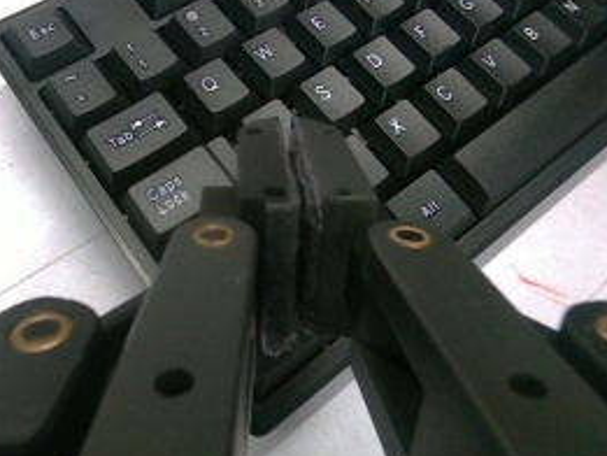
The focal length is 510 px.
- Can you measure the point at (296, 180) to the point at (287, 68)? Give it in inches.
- About 2.2 in
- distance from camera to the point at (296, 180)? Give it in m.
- About 0.089 m
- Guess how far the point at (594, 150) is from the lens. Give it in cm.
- About 14.6 cm
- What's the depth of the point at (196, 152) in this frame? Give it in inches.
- About 4.7 in
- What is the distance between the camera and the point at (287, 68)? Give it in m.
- About 0.133 m
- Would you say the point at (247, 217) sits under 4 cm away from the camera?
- No
